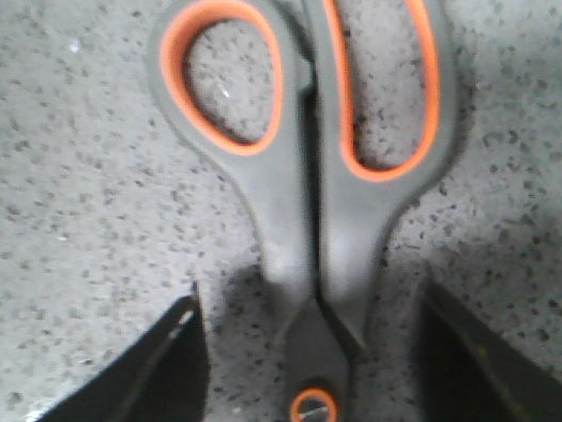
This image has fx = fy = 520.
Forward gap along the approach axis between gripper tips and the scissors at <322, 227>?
Still 0.8 inches.
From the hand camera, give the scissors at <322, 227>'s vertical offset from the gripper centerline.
Looks like 0.6 inches up.
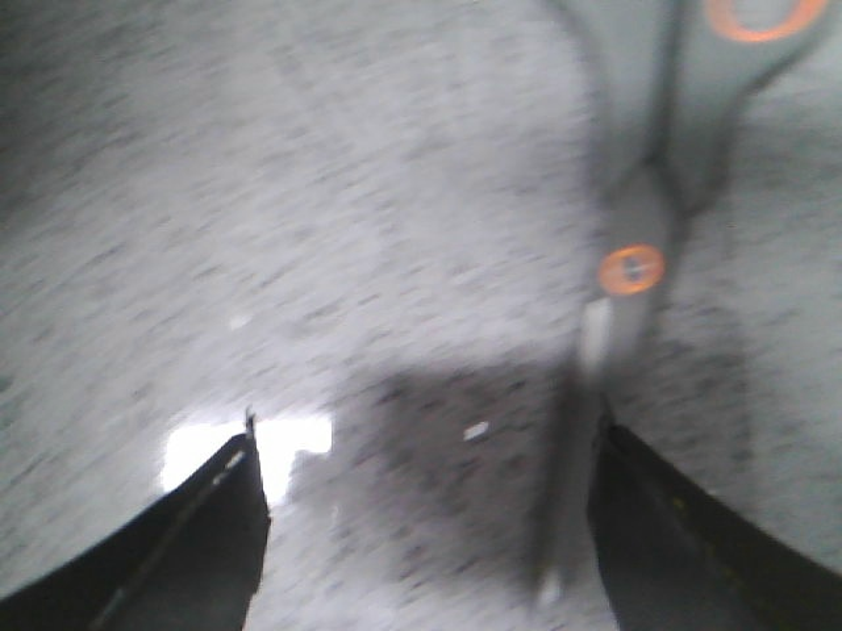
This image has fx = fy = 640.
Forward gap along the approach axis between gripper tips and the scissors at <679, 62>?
Still 2.5 inches.
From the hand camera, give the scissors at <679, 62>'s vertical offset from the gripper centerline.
Looks like 2.8 inches up.
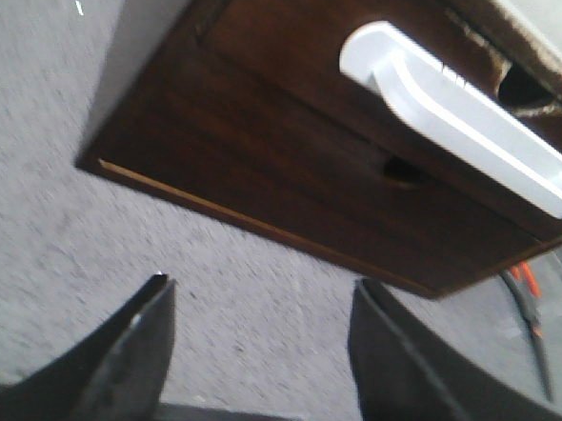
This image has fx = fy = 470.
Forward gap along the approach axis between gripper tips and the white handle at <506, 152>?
Still 5.4 inches.
